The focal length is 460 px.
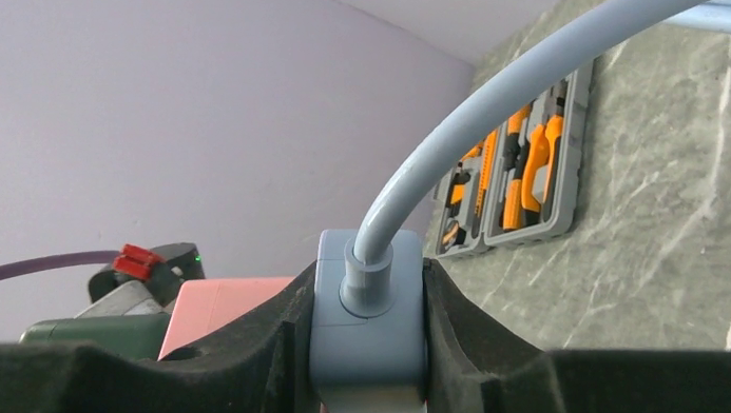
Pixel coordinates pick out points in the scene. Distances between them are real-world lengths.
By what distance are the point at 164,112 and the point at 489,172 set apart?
1.546ft

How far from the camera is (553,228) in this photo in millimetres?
376

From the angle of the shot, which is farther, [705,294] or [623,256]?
[623,256]

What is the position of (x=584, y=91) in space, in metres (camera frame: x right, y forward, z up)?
(0.203, 0.410, 0.107)

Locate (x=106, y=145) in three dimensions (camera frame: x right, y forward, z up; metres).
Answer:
(-0.362, 0.661, 0.085)

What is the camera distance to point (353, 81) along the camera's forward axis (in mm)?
738

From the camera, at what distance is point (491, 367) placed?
65mm

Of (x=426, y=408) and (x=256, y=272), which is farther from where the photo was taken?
(x=256, y=272)

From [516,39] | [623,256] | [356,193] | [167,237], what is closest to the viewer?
[623,256]

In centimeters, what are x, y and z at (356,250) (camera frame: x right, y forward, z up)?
(-0.2, 10.6, -1.0)

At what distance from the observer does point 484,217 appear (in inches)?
19.65

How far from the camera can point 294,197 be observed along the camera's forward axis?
28.16 inches

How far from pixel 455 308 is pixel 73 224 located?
69.4 cm

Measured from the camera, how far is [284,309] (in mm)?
100

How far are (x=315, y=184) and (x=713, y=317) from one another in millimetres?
560

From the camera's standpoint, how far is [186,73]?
68.5 centimetres

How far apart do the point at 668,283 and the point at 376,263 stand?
258 millimetres

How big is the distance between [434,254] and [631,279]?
365 mm

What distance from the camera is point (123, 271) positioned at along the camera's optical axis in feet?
0.817

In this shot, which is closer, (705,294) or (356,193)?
(705,294)

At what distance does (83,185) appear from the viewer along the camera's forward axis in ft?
2.147

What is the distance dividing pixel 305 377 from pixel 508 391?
0.072 metres

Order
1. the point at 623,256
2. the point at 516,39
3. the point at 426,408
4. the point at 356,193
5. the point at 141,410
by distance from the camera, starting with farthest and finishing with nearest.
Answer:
the point at 356,193, the point at 516,39, the point at 623,256, the point at 426,408, the point at 141,410
